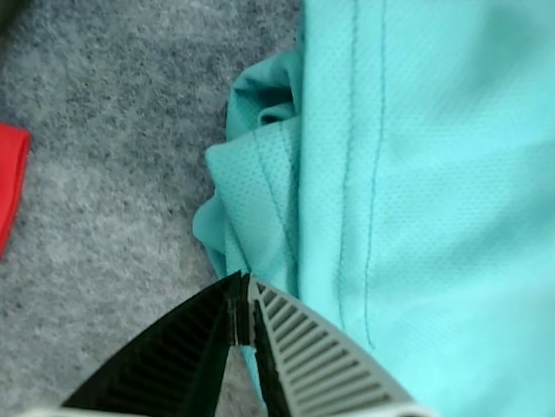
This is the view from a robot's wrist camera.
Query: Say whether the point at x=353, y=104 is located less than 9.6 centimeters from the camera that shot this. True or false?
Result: False
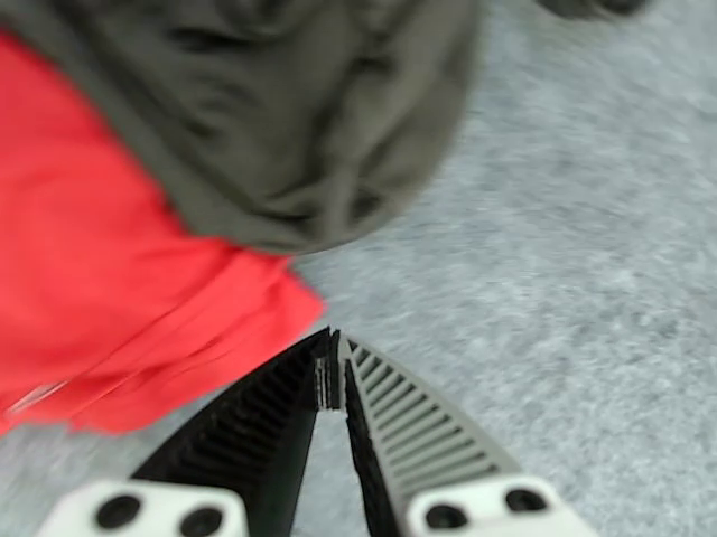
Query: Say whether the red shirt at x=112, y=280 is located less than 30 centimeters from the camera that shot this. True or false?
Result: True
